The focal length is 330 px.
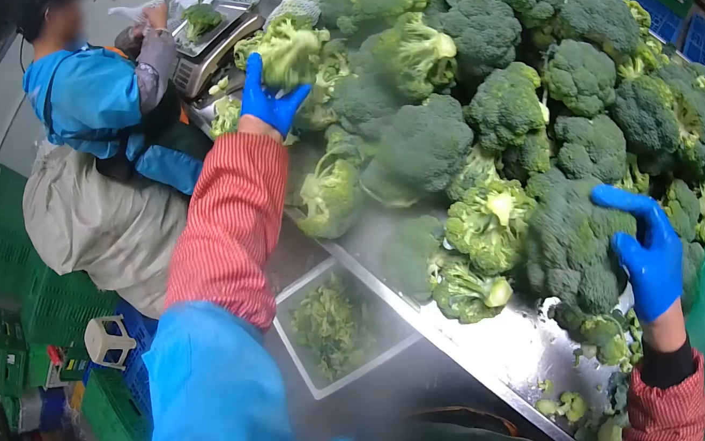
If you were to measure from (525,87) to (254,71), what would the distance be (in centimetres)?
35.5

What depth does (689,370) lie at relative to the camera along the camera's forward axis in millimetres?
166

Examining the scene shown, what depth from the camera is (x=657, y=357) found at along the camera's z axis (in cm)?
19.4

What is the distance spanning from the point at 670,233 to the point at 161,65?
0.961 m

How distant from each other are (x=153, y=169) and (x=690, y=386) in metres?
1.203

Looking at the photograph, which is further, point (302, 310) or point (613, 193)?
point (302, 310)

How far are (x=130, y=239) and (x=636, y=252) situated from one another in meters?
1.288

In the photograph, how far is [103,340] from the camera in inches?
47.44

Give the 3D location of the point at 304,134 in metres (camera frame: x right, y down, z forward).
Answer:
(-0.106, -0.188, 0.702)

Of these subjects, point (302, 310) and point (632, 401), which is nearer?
point (632, 401)

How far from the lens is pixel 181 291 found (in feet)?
0.934

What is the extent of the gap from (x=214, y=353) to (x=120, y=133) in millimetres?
770

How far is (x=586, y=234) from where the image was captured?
250 mm

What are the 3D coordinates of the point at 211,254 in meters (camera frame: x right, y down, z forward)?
(-0.139, 0.030, 0.303)

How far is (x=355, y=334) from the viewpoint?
1.164 meters

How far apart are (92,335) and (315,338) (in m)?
1.191

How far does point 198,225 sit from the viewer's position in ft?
1.035

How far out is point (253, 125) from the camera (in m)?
0.381

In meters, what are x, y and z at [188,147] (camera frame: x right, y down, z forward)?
(-0.494, -0.226, 0.890)

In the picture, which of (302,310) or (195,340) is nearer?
(195,340)

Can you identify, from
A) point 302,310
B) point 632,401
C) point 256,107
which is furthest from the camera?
point 302,310

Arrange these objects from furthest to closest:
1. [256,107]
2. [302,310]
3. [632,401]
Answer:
1. [302,310]
2. [256,107]
3. [632,401]

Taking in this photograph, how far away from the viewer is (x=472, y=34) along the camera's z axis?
1.288ft
